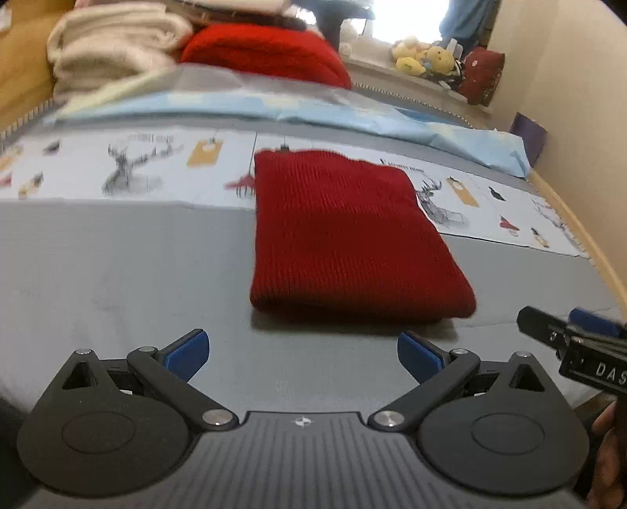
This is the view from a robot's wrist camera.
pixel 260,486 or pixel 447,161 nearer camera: pixel 260,486
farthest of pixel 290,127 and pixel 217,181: pixel 290,127
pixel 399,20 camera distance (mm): 1624
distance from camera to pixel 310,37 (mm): 796
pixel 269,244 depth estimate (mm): 312
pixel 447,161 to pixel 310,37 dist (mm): 630
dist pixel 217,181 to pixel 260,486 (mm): 505
